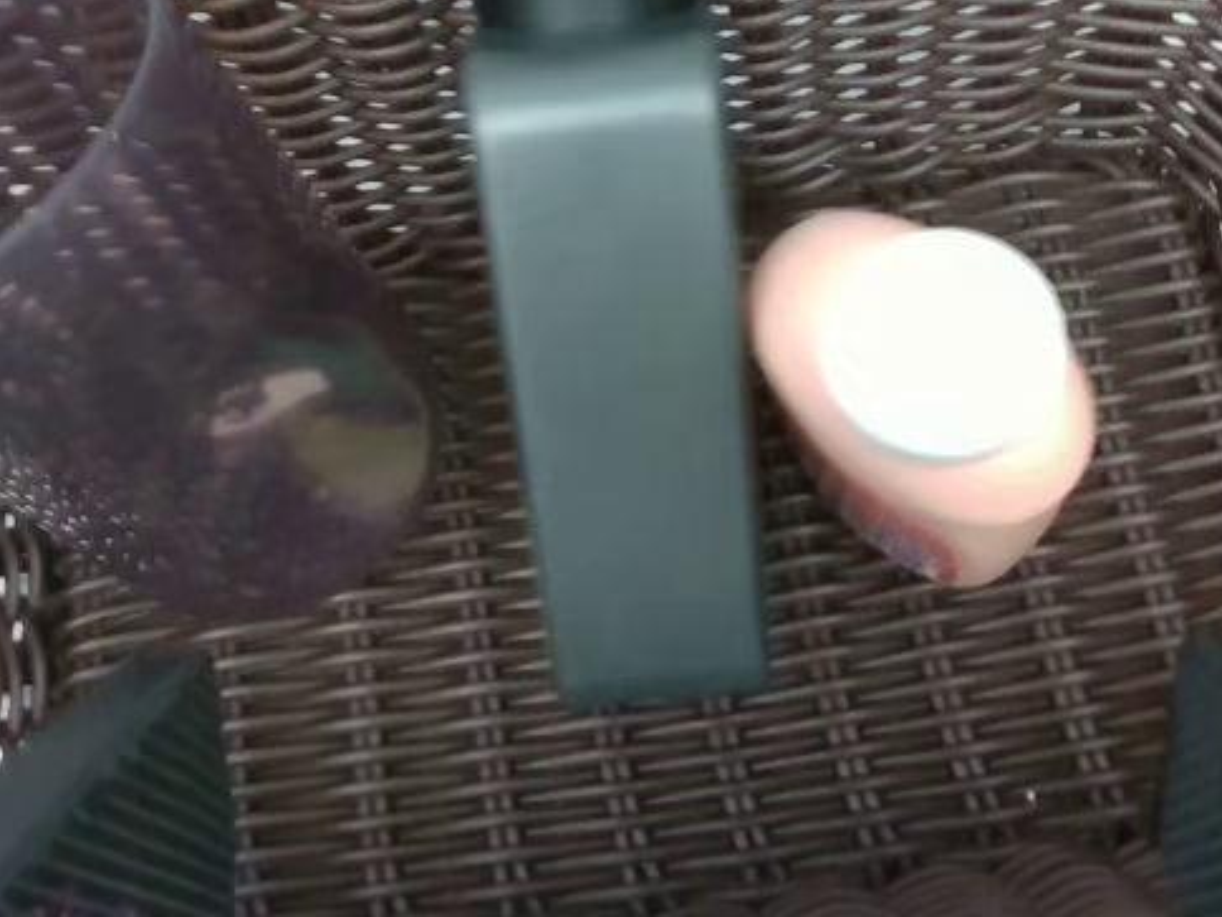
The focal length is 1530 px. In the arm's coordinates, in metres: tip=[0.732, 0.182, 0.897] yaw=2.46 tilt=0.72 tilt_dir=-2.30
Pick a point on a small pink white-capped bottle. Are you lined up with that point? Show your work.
Small pink white-capped bottle: at (922, 382)
Spot straight below the gripper: (637, 758)
Error right in the picture ≈ 0.032 m
Error up in the picture ≈ 0.040 m
Picture right, in the arm's axes = (cos(yaw), sin(yaw)) = (cos(2.46), sin(2.46)) = (-0.777, 0.630)
Picture up, in the arm's axes = (-sin(yaw), cos(yaw)) = (-0.630, -0.777)
Move = error right · picture right + error up · picture up = 0.032 · (-0.777, 0.630) + 0.040 · (-0.630, -0.777) = (-0.050, -0.011) m
Goal = tip + move = (0.732, 0.182) + (-0.050, -0.011) = (0.682, 0.171) m
Distance to move = √((-0.050)² + (-0.011)²) = 0.051 m
Lined up (within 0.02 m)? 0.051 ≥ 0.02, so no
